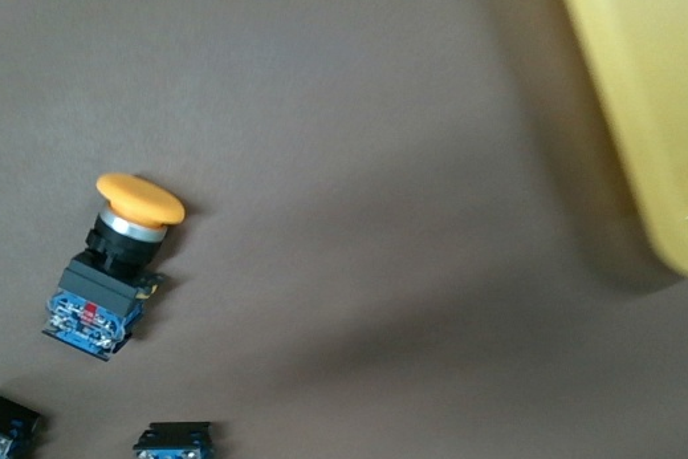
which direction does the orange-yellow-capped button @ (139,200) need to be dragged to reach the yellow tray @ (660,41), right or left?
right

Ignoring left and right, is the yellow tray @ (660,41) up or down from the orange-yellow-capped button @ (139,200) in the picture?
up

